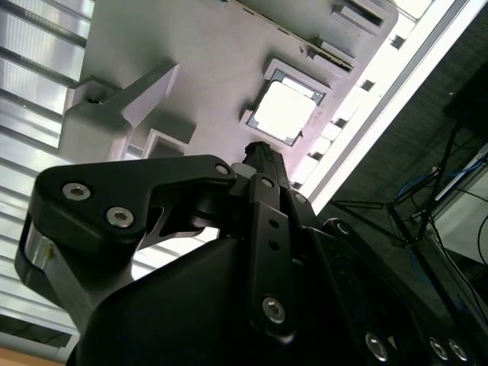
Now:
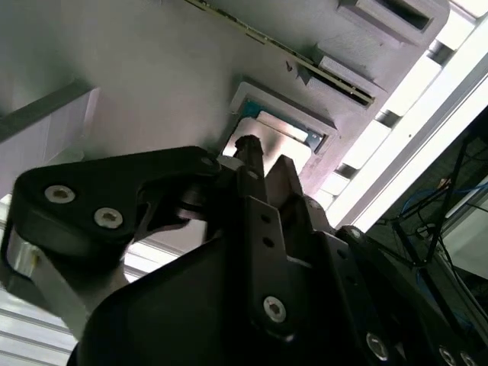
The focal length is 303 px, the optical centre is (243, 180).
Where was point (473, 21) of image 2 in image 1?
[413, 21]
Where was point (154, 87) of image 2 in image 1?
[216, 63]
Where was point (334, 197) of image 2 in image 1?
[331, 142]
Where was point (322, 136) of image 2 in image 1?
[322, 94]
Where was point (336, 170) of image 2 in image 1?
[332, 121]
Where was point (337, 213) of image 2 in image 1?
[333, 155]
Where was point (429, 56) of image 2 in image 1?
[391, 43]
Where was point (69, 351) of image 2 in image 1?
hidden
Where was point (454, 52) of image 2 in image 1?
[404, 40]
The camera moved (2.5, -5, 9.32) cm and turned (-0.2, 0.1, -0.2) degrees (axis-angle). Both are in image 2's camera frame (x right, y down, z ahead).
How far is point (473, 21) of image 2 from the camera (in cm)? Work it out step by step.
In image 1: (413, 21)
Lens distortion: small
Without the rotation = (413, 21) rotated by (0.2, -0.1, 0.2) degrees = (413, 20)
Shift in x = 413 − 473 = -60 px
Pixels from centre = 413 − 243 = 170 px
Depth = (focal length × move right − pixels from centre × move ahead) / shift = (303 × 2.5 − 170 × 9.32) / (-60) = (757.5 − 1584.4) / (-60) = -826.9 / (-60) = 13.8 cm
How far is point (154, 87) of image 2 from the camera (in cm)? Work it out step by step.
In image 1: (216, 63)
Lens distortion: small
Without the rotation = (216, 63) rotated by (0.2, -0.1, 0.2) degrees = (216, 62)
Shift in x = 216 − 154 = 62 px
Pixels from centre = 216 − 243 = -27 px
Depth = (focal length × move right − pixels from centre × move ahead) / shift = (303 × 2.5 − (-27) × 9.32) / 62 = (757.5 − (-251.64)) / 62 = 1009.14 / 62 = 16.3 cm
